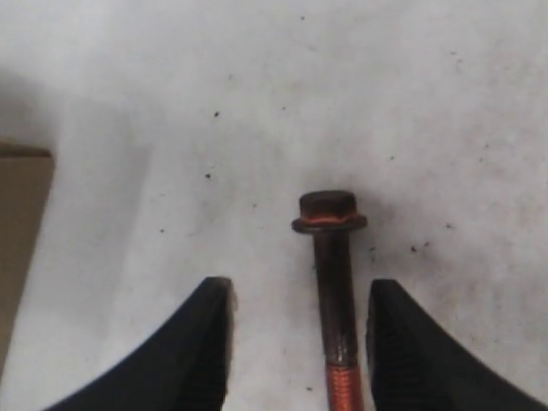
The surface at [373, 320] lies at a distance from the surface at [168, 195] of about 7.3 cm.
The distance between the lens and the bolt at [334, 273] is 13.9 cm.
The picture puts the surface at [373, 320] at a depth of 11.0 cm.
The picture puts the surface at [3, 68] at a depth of 15.5 cm.
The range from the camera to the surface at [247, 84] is 14.5 cm.
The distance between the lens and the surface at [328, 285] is 13.9 cm.
